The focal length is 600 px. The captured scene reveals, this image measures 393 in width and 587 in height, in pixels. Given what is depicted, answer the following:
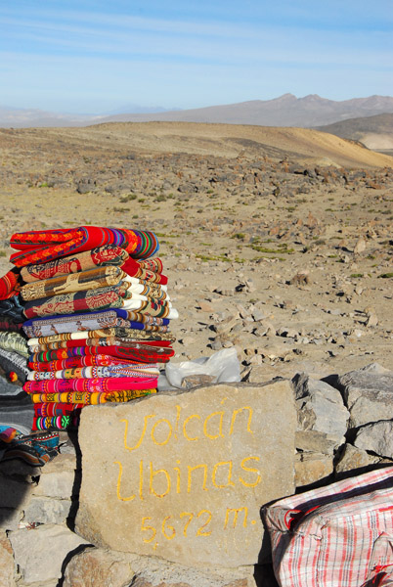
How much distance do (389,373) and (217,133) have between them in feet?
175

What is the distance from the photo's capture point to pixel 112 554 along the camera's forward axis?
322 centimetres

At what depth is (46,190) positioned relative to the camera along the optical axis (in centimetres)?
2312

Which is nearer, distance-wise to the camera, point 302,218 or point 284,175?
point 302,218

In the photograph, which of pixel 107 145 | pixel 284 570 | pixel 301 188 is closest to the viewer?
pixel 284 570

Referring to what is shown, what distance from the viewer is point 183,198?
20.8 m

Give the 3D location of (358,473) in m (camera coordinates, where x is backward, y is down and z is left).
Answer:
(-3.35, 1.01, -0.91)

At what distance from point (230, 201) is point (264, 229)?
425cm

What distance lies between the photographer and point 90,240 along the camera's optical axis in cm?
365

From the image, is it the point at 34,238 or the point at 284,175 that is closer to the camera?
the point at 34,238

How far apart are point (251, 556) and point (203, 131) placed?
55.5 m

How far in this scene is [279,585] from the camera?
302 cm

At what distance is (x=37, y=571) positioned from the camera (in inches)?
133

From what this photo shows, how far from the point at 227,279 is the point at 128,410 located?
7.91 metres

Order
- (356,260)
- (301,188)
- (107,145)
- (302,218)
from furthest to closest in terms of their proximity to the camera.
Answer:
1. (107,145)
2. (301,188)
3. (302,218)
4. (356,260)

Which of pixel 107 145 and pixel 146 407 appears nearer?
pixel 146 407

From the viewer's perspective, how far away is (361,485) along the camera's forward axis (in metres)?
3.09

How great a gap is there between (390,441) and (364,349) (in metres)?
3.48

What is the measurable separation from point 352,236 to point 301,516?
12.9 metres

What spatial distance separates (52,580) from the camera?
338 centimetres

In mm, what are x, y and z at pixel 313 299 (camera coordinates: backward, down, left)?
(-9555, 102, -1870)

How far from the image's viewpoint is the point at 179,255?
1313cm

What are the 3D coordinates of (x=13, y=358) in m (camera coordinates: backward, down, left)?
(-4.03, 0.44, 1.24)
